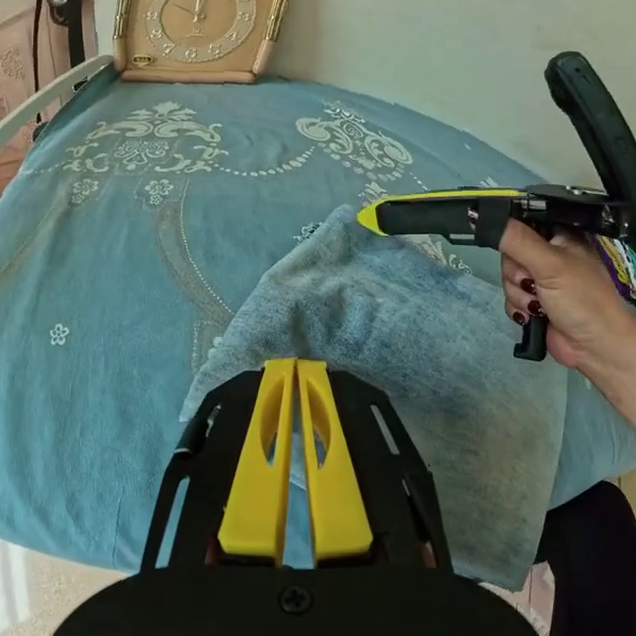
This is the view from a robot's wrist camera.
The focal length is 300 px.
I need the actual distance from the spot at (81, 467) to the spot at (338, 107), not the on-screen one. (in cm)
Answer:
85.8 cm
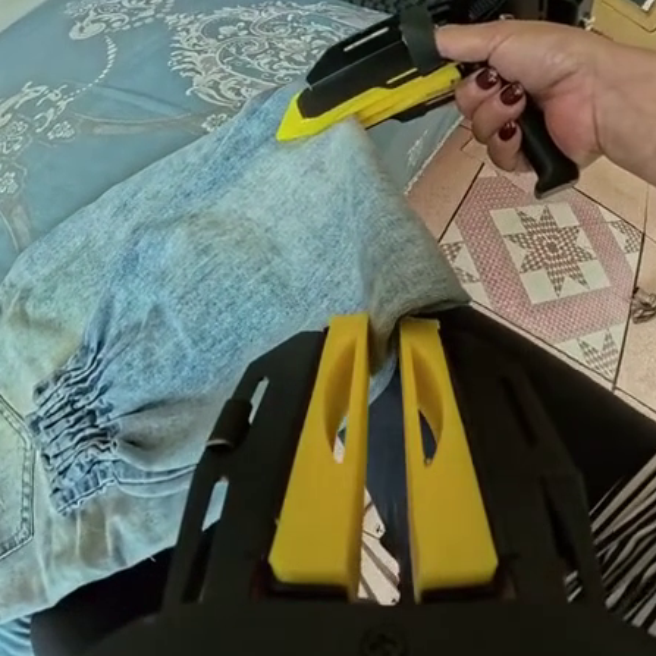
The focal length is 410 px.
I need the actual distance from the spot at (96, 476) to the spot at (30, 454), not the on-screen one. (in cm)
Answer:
8.6 cm
